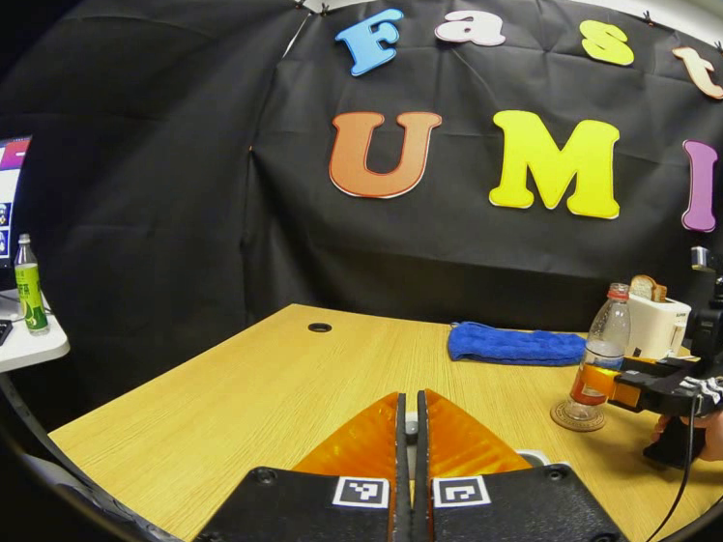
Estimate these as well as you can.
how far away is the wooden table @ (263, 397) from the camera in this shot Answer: 371 millimetres
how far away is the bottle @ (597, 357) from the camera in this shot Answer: 283 millimetres
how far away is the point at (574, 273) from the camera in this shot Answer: 604 millimetres
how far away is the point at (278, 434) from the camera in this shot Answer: 298 millimetres
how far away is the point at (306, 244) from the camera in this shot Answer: 833 millimetres
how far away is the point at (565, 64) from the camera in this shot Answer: 551 millimetres
